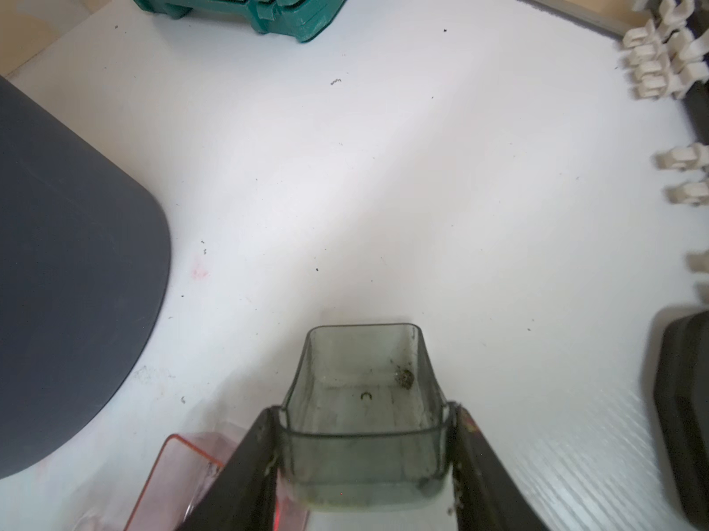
ok so the point at <123, 232> and the point at <55, 342>, which one is further away from the camera in this shot
A) the point at <123, 232>
B) the point at <55, 342>
A) the point at <123, 232>
The point at <41, 178> or the point at <179, 466>, which one's closer?
A) the point at <179, 466>
B) the point at <41, 178>
B) the point at <41, 178>
What's the camera depth reading for the point at <594, 36>?
A) 19 cm
B) 49 cm
C) 30 cm
A) 19 cm
When you look at this picture and think about how far things are from the camera, which would you say is nearer, the point at <170, 471> or the point at <161, 344>?
A) the point at <161, 344>
B) the point at <170, 471>
B) the point at <170, 471>
What is the direct line distance between the point at <123, 232> and the point at <41, 178>?
A) 2 cm
B) 4 cm
B) 4 cm
